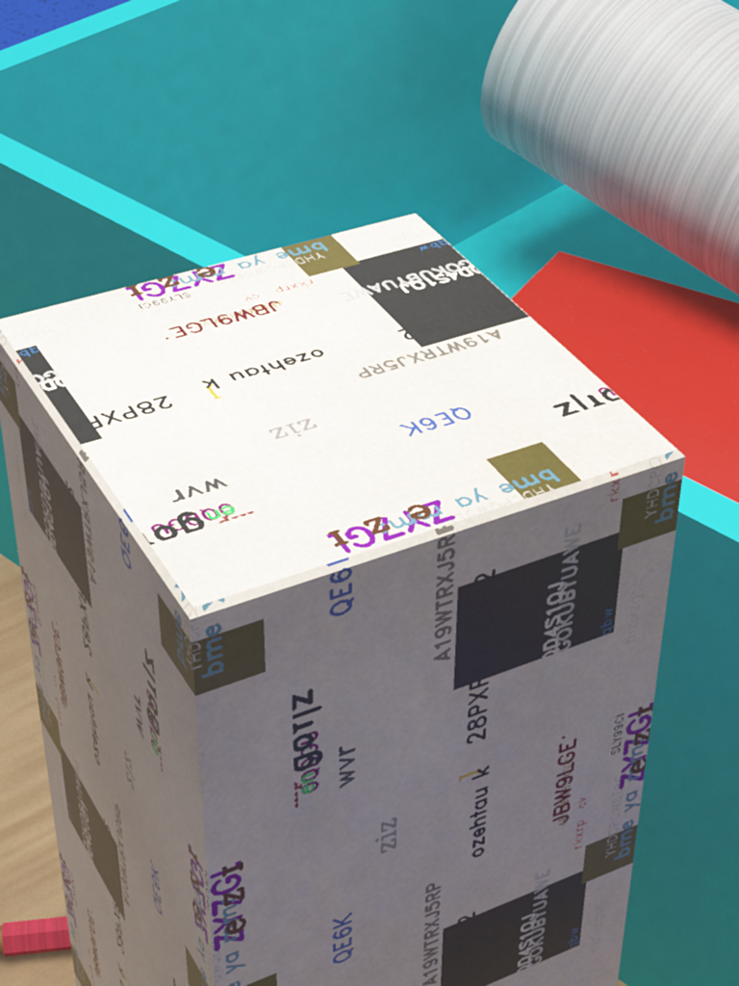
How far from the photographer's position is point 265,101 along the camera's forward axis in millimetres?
525

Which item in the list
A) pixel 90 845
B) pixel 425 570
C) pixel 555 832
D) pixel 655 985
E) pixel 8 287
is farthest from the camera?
pixel 8 287

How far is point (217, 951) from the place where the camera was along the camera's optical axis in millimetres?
244

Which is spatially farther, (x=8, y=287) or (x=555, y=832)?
(x=8, y=287)

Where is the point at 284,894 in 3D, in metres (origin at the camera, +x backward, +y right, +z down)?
(-0.244, -0.011, 0.051)

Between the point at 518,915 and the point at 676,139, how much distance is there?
29.6 centimetres

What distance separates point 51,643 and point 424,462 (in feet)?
0.245

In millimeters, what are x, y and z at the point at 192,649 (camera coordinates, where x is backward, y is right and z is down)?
(-213, -20, 17)

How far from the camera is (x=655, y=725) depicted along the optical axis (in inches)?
13.69

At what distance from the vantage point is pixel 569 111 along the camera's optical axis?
1.757 feet

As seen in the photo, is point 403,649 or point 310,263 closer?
point 403,649

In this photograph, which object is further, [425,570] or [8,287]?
[8,287]

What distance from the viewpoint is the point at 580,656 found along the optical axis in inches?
9.71

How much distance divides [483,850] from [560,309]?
1.022 ft

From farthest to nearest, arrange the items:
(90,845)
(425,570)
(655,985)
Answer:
(655,985), (90,845), (425,570)

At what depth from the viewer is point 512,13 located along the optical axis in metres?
0.541

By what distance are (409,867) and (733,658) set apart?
0.094 metres

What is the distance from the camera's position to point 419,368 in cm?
24.9

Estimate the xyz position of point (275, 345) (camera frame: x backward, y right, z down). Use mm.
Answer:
(-253, -12, -19)

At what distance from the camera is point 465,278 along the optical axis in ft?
0.874

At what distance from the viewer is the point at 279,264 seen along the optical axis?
0.269 metres

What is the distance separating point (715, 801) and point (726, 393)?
0.194 meters

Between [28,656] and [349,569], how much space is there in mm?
265
